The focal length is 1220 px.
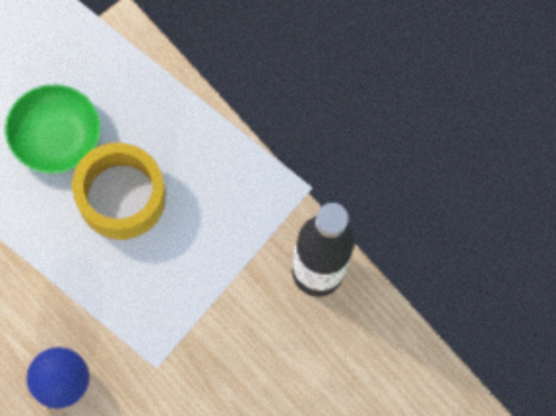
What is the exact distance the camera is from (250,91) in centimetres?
213.3

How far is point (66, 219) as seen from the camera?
1.402m

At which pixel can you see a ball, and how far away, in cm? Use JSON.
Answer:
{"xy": [57, 378], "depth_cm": 128.7}

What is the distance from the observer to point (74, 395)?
130.0 cm

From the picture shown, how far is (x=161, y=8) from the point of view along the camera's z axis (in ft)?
7.120

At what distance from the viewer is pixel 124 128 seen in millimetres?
1434

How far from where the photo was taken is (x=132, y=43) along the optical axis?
1.464 meters

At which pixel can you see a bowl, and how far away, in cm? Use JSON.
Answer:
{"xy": [51, 128], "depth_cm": 142.7}

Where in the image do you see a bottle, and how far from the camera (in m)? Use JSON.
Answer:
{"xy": [322, 252], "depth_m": 1.228}

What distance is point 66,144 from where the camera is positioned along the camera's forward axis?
1.423 meters

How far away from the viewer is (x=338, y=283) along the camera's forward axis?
1.350 metres
